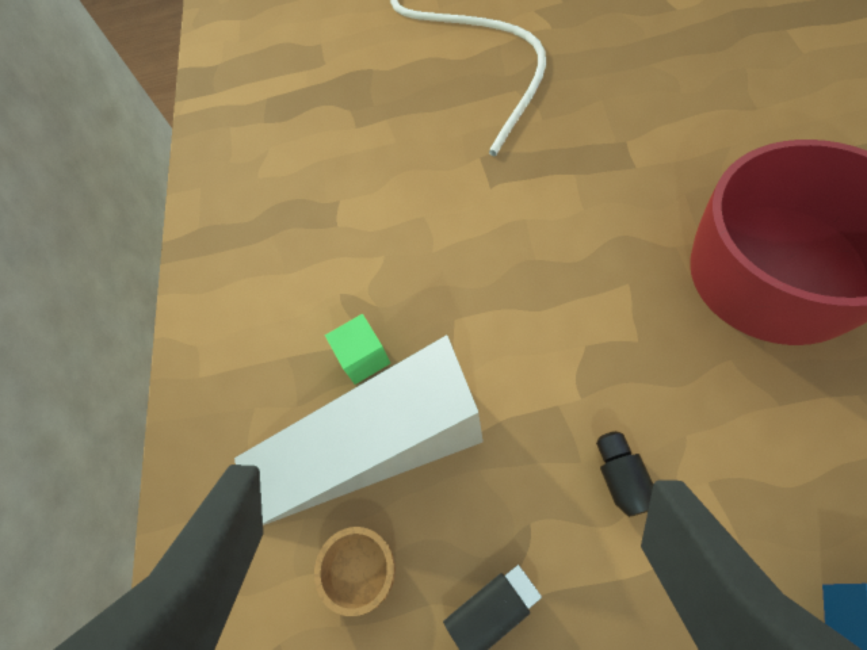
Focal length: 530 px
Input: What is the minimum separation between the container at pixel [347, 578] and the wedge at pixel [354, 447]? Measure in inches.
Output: Approximately 0.8 in
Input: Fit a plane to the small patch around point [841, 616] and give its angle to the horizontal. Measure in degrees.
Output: Approximately 90 deg
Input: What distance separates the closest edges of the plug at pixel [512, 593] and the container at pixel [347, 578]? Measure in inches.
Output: Approximately 1.1 in
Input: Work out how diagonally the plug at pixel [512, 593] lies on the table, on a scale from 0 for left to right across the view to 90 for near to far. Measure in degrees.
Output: Approximately 36 deg
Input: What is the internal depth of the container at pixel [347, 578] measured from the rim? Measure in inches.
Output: Approximately 0.5 in
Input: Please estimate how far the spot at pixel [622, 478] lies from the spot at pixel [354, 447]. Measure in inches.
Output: Approximately 5.1 in
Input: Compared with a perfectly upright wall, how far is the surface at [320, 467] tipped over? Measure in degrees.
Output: Approximately 68 deg
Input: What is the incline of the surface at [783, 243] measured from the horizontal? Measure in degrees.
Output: Approximately 0 deg
